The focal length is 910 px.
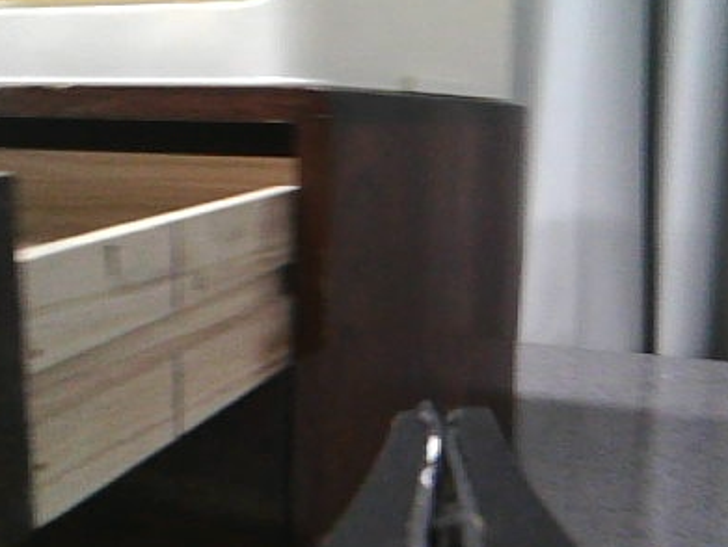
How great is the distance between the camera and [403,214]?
0.359 m

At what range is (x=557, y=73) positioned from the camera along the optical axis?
751 millimetres

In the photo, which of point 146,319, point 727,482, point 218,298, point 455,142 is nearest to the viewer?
point 146,319

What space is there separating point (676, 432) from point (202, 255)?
0.421m

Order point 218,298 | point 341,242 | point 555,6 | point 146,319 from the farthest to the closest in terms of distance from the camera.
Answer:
1. point 555,6
2. point 341,242
3. point 218,298
4. point 146,319

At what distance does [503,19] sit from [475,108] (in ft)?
0.423

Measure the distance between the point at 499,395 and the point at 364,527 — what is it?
1.472 feet

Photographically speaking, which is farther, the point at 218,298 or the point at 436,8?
the point at 436,8

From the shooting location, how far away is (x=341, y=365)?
324mm

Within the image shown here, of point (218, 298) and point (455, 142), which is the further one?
point (455, 142)

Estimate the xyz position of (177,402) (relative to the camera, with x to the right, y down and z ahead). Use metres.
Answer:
(-0.051, 0.035, 0.258)

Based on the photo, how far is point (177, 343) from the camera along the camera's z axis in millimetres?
256

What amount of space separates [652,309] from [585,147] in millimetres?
156

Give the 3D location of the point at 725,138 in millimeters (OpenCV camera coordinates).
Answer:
(299, -111, 730)

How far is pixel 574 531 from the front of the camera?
0.446 metres

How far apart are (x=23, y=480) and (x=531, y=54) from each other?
66.2 cm

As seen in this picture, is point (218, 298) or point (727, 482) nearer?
point (218, 298)

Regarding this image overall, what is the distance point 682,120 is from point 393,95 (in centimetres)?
45.9

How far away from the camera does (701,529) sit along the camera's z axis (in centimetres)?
44.5

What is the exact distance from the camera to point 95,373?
226 millimetres

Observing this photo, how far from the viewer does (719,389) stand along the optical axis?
66.7cm

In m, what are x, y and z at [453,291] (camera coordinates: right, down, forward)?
(0.042, 0.008, 0.423)

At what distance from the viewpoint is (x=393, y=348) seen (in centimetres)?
36.5
